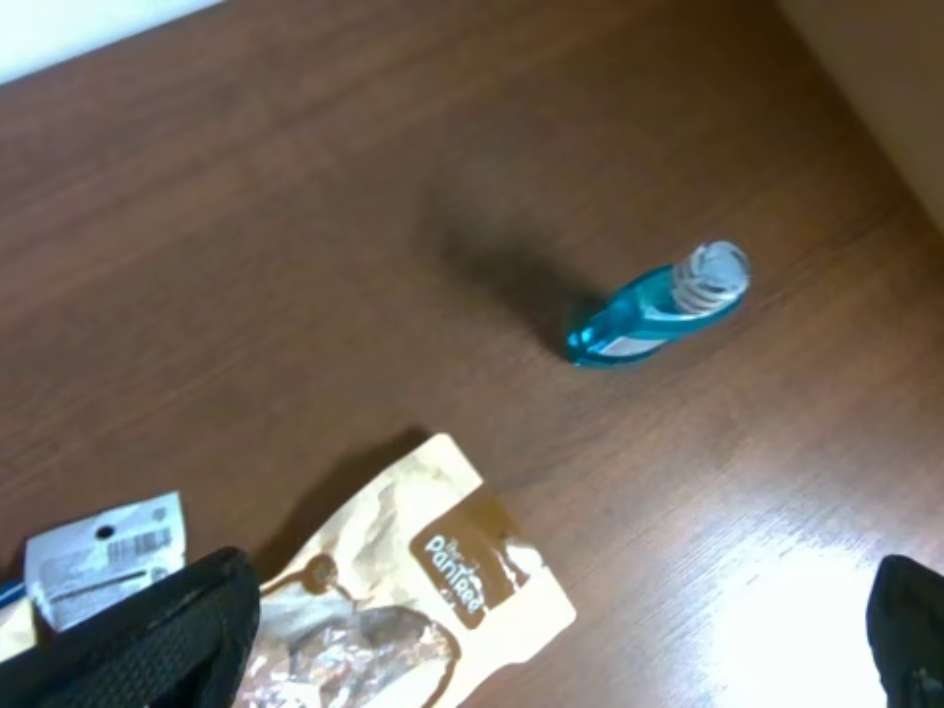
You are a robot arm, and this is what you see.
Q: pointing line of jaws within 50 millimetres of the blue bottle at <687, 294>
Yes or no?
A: No.
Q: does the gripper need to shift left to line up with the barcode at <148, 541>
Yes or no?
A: Yes.
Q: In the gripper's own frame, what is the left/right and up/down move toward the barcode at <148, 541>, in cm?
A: To center the barcode at <148, 541> on the tool axis, the gripper moves 24.7 centimetres to the left and 18.8 centimetres down.
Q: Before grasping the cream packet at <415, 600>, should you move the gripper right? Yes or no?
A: No.
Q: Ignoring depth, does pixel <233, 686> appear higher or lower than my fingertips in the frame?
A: In the frame, pixel <233, 686> appears lower than the fingertips.
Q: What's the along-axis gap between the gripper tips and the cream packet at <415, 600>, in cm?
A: Approximately 21.5 centimetres.
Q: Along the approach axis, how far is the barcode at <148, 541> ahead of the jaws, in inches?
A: I'd say 8.7 inches.
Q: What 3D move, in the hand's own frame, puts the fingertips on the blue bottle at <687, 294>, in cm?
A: It's 6.4 centimetres to the right, 3.9 centimetres down and 24.2 centimetres forward in the gripper's frame.
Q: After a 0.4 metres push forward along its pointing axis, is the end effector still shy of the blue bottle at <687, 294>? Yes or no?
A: No.
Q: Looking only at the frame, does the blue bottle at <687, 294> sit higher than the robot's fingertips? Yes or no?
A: Yes.
